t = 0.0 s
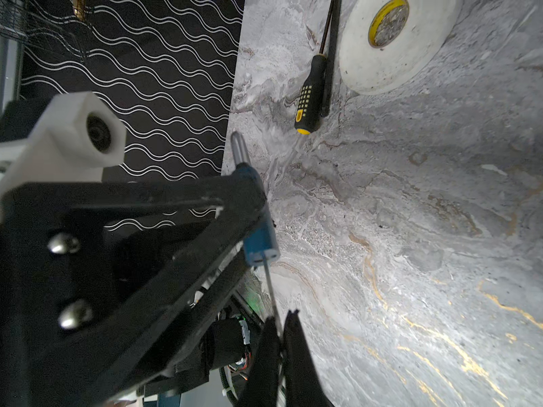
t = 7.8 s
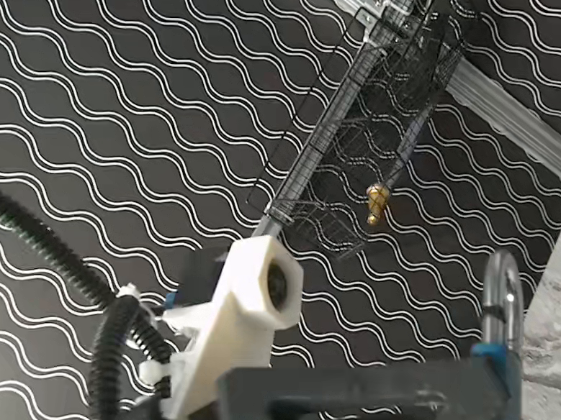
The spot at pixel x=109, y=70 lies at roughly seven hundred eleven millimetres from the camera.
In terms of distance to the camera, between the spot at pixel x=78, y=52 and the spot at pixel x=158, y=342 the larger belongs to the spot at pixel x=78, y=52.
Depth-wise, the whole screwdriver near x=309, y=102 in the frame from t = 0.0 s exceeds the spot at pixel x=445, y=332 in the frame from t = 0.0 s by one hundred fourteen millimetres.
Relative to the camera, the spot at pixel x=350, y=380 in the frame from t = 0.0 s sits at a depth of two hundred twenty-seven millimetres.
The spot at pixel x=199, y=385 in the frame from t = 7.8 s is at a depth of one hundred sixty-nine millimetres.
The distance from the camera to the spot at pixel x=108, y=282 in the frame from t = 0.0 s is eighty millimetres.
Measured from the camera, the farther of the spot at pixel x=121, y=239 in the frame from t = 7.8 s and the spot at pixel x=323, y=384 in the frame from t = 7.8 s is the spot at pixel x=121, y=239 in the frame from t = 7.8 s.
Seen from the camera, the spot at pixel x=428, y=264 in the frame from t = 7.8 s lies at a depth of seven hundred twenty-eight millimetres.
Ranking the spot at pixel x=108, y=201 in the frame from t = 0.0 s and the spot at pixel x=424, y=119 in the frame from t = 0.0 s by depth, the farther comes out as the spot at pixel x=424, y=119 in the frame from t = 0.0 s.
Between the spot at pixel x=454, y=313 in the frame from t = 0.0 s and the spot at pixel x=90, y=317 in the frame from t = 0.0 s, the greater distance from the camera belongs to the spot at pixel x=454, y=313 in the frame from t = 0.0 s.
